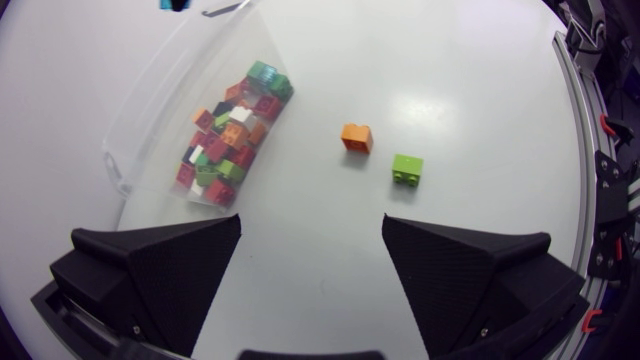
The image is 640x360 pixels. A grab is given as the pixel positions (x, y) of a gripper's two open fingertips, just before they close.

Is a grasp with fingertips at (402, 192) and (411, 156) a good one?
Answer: Yes

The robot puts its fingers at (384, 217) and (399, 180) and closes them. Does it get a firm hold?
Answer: No

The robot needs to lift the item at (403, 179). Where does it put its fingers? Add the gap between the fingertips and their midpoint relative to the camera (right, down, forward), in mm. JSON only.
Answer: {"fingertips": [[397, 146], [417, 202]], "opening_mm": 71, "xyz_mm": [109, 12, 239]}

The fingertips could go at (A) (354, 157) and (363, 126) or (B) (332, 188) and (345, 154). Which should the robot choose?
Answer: A

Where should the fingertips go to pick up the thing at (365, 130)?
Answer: [[337, 137], [381, 146]]

